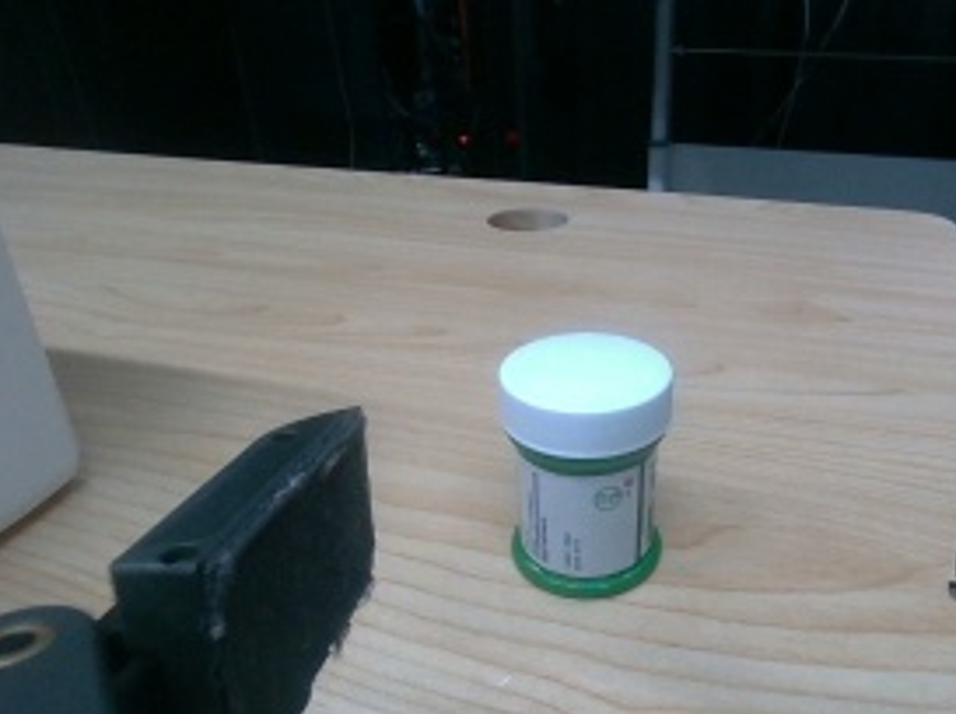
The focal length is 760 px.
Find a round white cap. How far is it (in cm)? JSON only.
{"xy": [583, 379], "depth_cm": 16.8}
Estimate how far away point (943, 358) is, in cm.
29.7
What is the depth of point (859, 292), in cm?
35.5
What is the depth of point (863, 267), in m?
0.382
